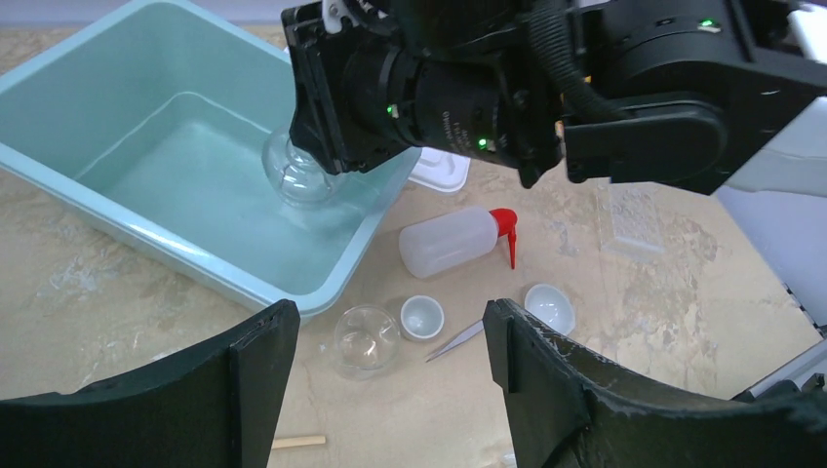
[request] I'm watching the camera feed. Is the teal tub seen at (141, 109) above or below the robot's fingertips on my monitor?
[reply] above
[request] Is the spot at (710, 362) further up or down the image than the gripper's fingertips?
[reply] down
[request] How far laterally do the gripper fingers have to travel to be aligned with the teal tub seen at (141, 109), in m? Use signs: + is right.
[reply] -0.271
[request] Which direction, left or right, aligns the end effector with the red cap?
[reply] right
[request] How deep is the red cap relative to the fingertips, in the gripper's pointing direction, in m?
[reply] 0.281
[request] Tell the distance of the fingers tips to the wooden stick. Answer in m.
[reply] 0.282
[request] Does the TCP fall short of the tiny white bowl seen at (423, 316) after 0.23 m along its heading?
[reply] no
